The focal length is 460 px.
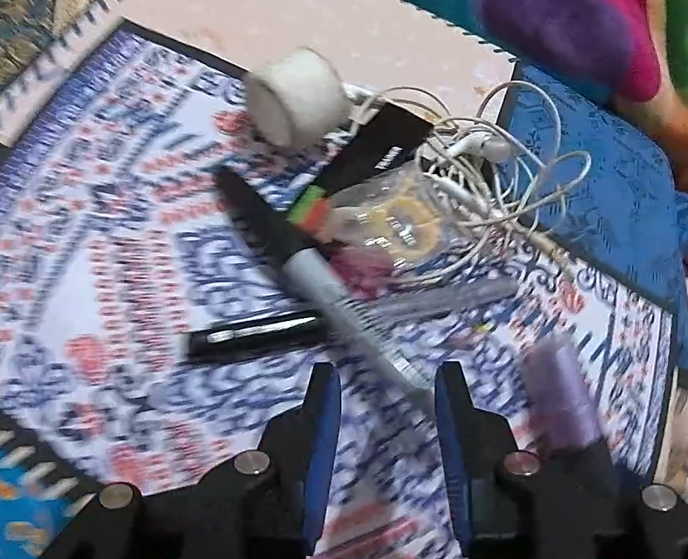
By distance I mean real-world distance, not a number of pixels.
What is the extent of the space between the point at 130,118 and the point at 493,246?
0.543ft

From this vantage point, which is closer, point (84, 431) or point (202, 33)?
point (84, 431)

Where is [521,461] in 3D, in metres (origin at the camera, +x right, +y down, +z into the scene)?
(0.032, 0.034, 0.075)

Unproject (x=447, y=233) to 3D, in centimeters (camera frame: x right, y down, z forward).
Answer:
(4.0, -1.8, 17.5)

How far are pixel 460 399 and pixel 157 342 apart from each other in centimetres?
10.3

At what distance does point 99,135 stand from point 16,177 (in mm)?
41

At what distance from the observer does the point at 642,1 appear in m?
0.24

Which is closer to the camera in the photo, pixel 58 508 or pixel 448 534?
pixel 58 508

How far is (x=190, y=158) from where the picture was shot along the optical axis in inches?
6.70

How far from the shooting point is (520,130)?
8.43 inches

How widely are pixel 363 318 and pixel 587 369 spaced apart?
108 millimetres

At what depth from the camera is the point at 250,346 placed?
0.15 m

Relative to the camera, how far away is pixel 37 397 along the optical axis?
13.1 centimetres

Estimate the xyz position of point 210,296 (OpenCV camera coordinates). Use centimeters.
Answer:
(-4.7, 0.6, 15.6)

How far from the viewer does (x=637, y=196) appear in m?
0.22

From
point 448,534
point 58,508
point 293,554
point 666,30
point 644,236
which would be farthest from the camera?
point 666,30

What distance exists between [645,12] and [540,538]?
36.6cm

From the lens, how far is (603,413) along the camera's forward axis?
175 mm

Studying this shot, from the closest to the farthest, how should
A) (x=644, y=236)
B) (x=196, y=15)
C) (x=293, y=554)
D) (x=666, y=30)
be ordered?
(x=293, y=554) → (x=196, y=15) → (x=644, y=236) → (x=666, y=30)

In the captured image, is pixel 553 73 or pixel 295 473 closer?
pixel 295 473

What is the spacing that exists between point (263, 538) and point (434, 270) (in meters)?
0.13

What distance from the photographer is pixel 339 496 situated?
0.474 feet

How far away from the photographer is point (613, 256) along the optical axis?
20.4cm
